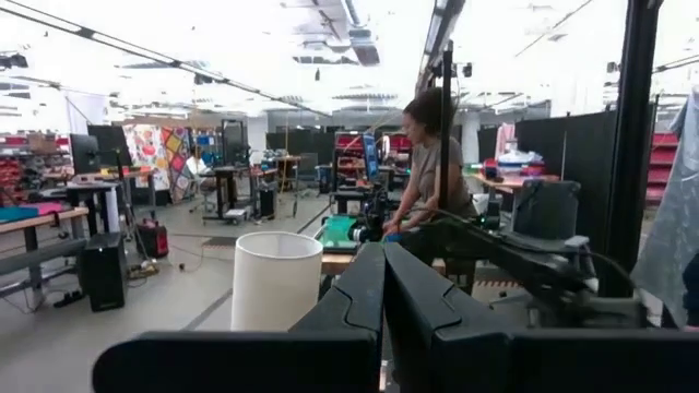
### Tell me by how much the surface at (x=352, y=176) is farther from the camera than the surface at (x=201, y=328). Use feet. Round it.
4 feet

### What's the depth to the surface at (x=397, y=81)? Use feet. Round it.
18 feet

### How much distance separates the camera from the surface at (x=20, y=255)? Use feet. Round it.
10 feet

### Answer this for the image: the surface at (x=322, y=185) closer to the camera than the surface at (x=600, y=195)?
No

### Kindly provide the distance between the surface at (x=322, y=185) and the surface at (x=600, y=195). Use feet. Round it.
13 feet

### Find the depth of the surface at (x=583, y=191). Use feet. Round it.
11 feet

